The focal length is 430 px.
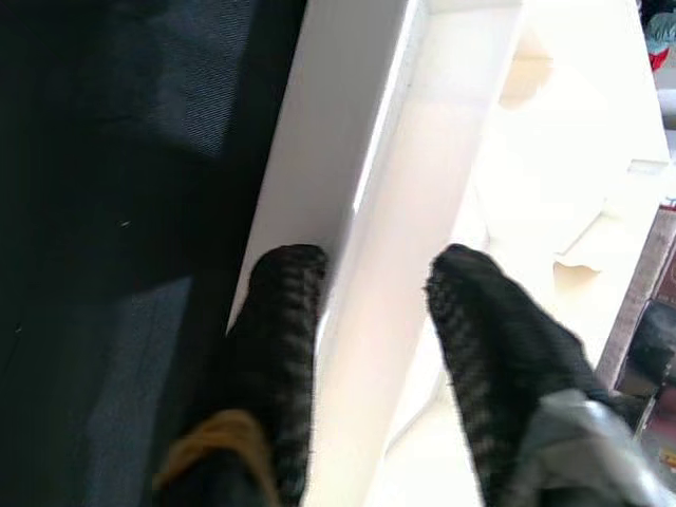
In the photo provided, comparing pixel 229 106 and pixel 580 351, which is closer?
pixel 580 351

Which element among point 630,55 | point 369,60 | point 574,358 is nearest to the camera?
point 574,358

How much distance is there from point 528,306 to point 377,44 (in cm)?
6.2

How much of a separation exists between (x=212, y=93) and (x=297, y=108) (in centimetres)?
2.4

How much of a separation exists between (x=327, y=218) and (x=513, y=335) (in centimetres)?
4.7

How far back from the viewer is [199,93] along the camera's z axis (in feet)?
0.351

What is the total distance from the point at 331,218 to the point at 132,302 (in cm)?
5.7

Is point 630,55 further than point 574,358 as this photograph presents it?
Yes

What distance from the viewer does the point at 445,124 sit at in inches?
4.26

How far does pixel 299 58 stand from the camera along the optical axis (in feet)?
0.335

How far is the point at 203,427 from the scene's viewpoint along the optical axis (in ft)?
0.226

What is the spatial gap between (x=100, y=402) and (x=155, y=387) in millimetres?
14

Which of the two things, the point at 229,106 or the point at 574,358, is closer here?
the point at 574,358

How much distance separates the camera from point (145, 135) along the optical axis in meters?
0.100

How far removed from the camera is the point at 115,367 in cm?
11.1

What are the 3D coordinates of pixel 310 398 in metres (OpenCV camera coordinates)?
(-0.004, 0.024, 0.069)

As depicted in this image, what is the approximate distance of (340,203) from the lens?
9.4 cm

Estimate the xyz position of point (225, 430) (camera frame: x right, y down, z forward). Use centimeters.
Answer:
(-1.8, 2.9, 6.8)

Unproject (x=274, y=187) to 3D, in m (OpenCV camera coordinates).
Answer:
(-0.015, -0.015, 0.106)

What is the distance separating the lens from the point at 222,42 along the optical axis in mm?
107

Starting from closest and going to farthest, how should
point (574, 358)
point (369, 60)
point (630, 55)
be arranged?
1. point (574, 358)
2. point (369, 60)
3. point (630, 55)

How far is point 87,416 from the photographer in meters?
0.110

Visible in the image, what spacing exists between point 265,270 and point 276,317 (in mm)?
13
